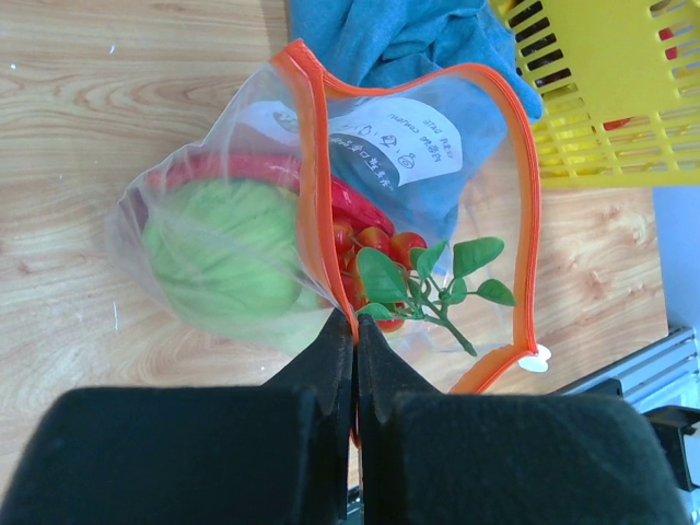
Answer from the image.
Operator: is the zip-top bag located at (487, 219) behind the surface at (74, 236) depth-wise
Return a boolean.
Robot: true
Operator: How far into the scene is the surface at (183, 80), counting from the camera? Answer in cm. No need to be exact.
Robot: Looking through the camera, the surface at (183, 80) is about 34 centimetres away.
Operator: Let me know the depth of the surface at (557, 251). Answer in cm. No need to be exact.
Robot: The z-distance from the camera to the surface at (557, 251) is 54 centimetres.
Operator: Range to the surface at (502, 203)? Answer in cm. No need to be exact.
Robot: The surface at (502, 203) appears at a camera distance of 50 centimetres.
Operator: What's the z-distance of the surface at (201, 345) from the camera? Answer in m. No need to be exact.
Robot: The surface at (201, 345) sits 0.35 metres from the camera.
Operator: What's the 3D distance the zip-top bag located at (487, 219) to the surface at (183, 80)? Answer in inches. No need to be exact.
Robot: distance from the zip-top bag located at (487, 219) to the surface at (183, 80) is roughly 13 inches
